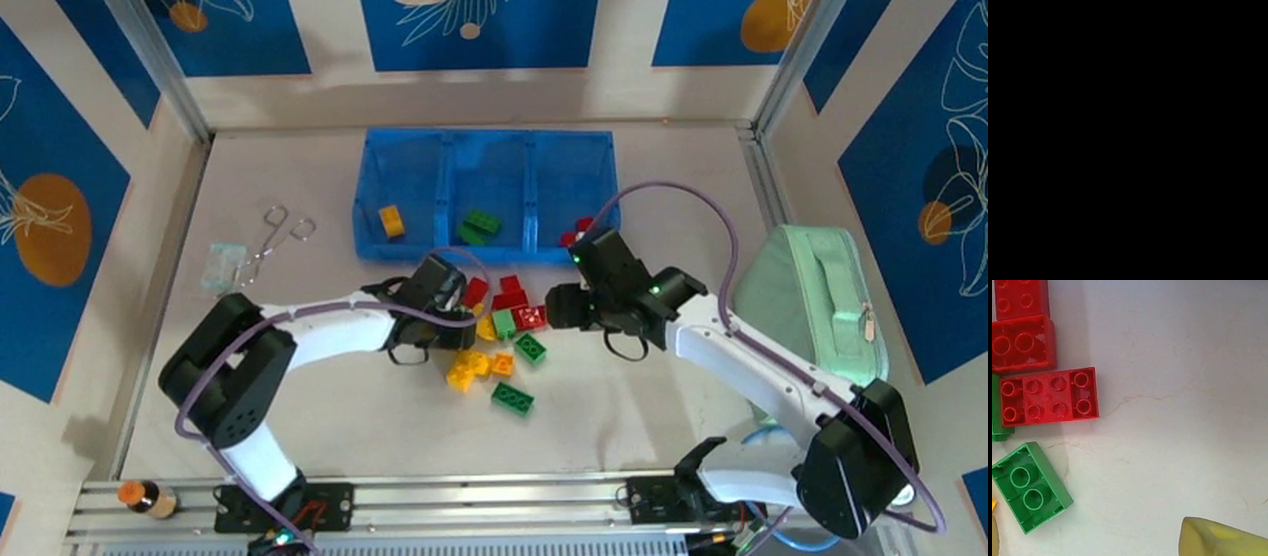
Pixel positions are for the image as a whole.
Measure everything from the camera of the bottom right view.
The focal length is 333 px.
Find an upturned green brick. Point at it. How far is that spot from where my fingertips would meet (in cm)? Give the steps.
Where the fingertips would meet: at (1089, 532), depth ≈ 9.4 cm
Upturned green brick: at (1029, 487), depth ≈ 21.4 cm
Ahead = object depth − fingertip depth = 21.4 − 9.4 = 12.0 cm
Right of the fingertips ≈ -3.7 cm
Down from the fingertips ≈ 1.3 cm
Distance = √(ahead² + right² + down²) = √(12.0² + (-3.7)² + 1.3²) = 12.6 cm
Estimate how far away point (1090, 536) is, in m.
0.216
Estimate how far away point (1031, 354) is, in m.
0.209
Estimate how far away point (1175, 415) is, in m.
0.208
